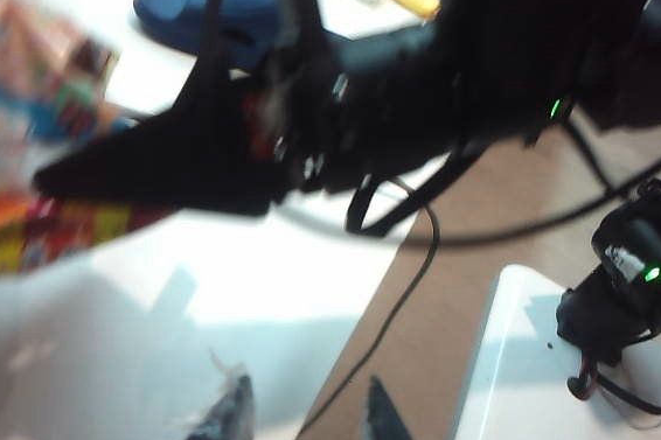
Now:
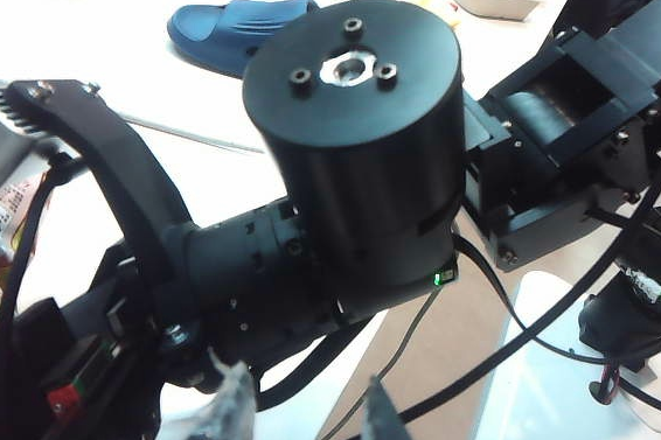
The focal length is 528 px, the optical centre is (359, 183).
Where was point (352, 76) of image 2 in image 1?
moved
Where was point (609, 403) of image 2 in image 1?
[586, 399]
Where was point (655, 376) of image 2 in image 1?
[631, 370]
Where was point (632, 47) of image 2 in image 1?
moved
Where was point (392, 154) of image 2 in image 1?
moved
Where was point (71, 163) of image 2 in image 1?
moved
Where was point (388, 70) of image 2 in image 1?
moved
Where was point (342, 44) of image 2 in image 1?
moved
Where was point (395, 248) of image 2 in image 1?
moved
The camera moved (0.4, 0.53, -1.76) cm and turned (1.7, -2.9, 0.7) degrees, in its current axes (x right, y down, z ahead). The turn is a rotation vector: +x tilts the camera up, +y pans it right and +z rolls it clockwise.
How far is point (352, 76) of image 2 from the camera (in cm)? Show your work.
Match in image 1: it moved, so can't triangulate
Depth by eye ≈ 14.5 cm
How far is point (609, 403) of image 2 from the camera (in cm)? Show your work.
Match in image 1: (586, 399)
Lens distortion: small
Corrected for the turn = (586, 399) rotated by (-1.7, 2.9, -0.7) degrees = (624, 420)
Shift in y = 420 - 403 = 17 px
Pixels from centre = 420 - 183 = 237 px
Depth = (focal length * move down - pixels from centre * move ahead) / shift = (528 * 0.53 - 237 * (-1.76)) / 17 = (279.84 - (-417.12)) / 17 = 696.96 / 17 = 41.0 cm
